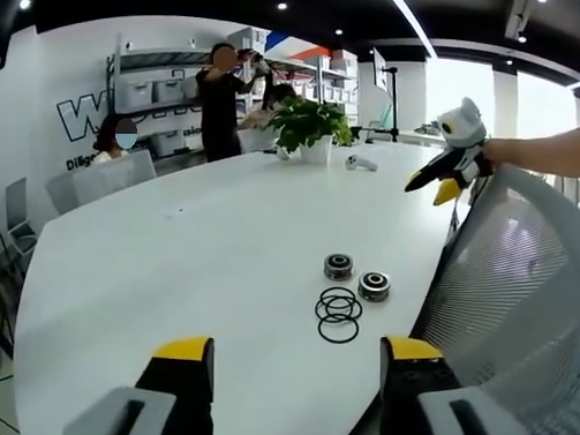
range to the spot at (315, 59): 342 cm.
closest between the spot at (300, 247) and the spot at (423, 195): The spot at (300, 247).
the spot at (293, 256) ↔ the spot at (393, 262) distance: 16 cm.
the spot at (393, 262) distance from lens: 35 cm.
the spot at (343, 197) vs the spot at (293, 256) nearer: The spot at (293, 256).
